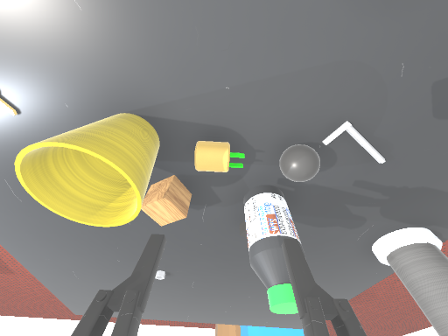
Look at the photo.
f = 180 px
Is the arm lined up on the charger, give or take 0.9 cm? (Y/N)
N

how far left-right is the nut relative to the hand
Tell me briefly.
13.8 cm to the left or so.

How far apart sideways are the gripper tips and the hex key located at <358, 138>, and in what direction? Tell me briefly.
Should be 13.9 cm to the right.

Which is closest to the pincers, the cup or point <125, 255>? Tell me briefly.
I'd say the cup.

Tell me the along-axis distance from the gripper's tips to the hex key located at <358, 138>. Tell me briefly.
10.2 cm more.

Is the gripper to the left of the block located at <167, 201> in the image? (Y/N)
N

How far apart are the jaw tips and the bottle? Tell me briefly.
Estimated at 6.7 cm.

